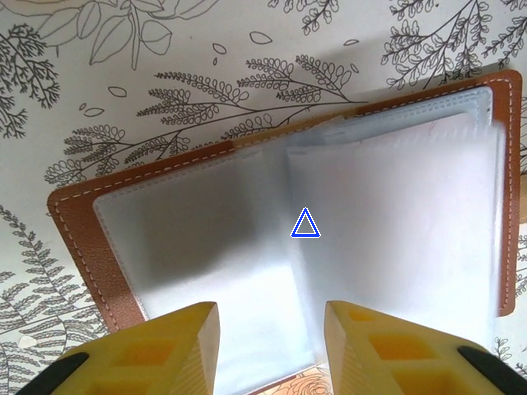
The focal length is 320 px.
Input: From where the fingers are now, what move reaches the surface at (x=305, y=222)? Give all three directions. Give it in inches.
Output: right 0.5, then up 0.5, then forward 1.2
